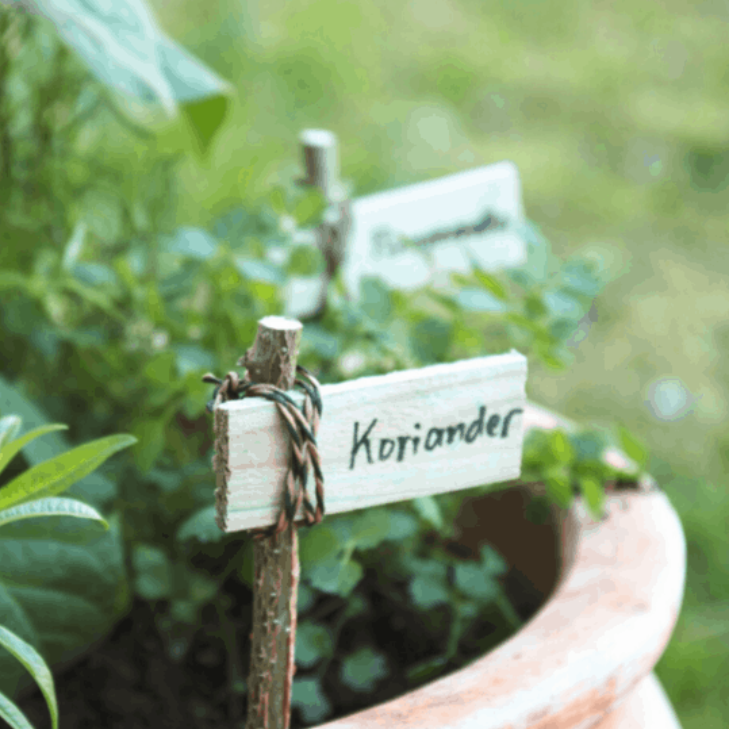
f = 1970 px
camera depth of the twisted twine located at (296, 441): 55 centimeters.
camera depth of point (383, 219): 74 centimeters.
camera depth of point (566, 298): 73 centimeters.
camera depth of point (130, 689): 72 centimeters.
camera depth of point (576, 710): 58 centimeters.
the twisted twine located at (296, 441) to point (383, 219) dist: 21 centimeters.
